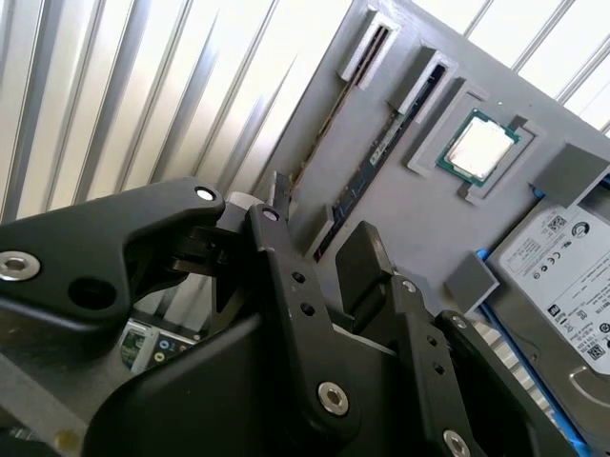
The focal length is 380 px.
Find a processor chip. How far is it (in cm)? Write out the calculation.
Location: (481, 142)
Edges: (458, 174), (497, 124)
Size in pixels = sqrt((497 - 458)^2 + (174 - 124)^2) = 63 px
Actual size: about 3.6 cm
Distance from the camera = focal length * actual size / size in pixels = 380 * 3.6 / 63 = 21.7 cm
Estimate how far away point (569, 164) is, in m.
0.229
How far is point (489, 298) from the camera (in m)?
0.257
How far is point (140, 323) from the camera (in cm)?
29.3
